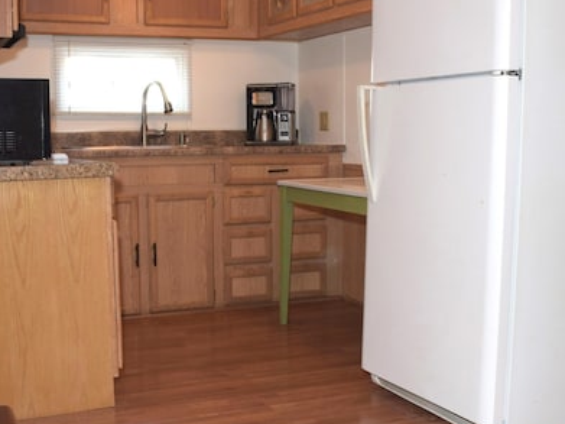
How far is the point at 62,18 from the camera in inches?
165

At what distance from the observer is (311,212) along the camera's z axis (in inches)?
179

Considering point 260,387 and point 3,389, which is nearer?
point 3,389

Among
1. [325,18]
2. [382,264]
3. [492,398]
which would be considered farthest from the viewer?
[325,18]

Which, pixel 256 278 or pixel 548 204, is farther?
pixel 256 278

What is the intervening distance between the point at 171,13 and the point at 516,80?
262 centimetres

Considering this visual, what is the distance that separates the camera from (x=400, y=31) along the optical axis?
8.92 ft

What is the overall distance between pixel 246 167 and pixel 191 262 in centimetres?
62

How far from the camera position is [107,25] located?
431 cm

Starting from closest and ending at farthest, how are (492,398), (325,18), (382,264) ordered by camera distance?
(492,398) < (382,264) < (325,18)

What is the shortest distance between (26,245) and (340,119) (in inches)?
96.9

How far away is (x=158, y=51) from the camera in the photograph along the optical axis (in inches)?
186

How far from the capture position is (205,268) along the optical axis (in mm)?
4307

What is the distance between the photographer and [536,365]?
247 cm

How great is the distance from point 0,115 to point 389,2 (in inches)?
56.5

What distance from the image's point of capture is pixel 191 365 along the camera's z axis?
331cm

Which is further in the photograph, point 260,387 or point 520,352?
point 260,387

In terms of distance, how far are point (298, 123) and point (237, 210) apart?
960mm

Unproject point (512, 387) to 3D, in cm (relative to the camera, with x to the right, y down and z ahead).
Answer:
(71, 54, 243)

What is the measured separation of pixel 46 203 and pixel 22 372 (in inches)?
23.3

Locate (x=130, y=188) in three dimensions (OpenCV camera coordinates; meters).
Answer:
(-0.82, -0.12, 4.07)

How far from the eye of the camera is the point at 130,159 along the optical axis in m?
4.03

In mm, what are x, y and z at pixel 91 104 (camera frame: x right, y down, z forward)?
(-1158, -650, 4583)
